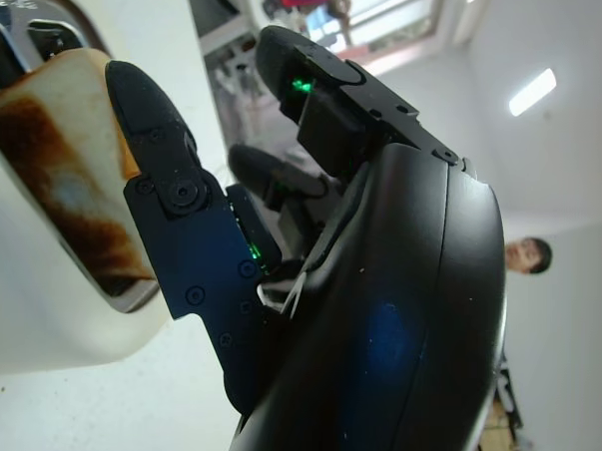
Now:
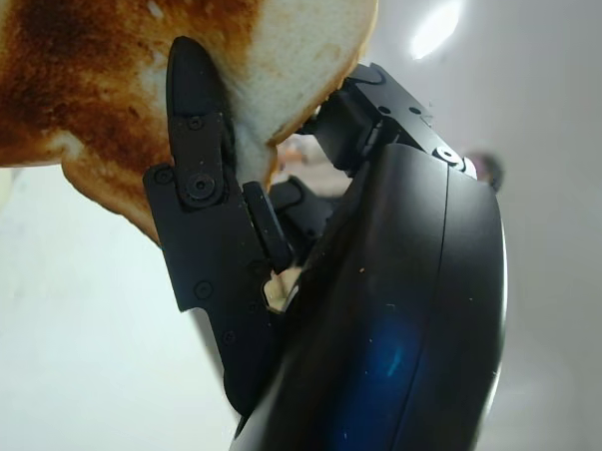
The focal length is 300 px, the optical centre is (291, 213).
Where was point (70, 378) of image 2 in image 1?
[186, 410]
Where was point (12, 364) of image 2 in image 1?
[151, 387]
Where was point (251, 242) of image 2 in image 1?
moved
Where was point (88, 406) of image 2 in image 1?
[194, 442]
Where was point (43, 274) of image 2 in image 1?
hidden
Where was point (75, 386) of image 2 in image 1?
[188, 419]
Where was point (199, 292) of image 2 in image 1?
on the gripper
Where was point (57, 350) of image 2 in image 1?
[181, 381]
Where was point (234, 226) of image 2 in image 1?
moved
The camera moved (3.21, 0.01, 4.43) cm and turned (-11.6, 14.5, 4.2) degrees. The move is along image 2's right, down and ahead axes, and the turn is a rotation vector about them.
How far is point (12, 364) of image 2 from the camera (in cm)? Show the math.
In image 1: (151, 387)
Lens distortion: too large to triangulate
Depth by eye: about 25.9 cm
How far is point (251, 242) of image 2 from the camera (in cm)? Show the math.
In image 1: it moved, so can't triangulate
Depth by eye: about 7.5 cm
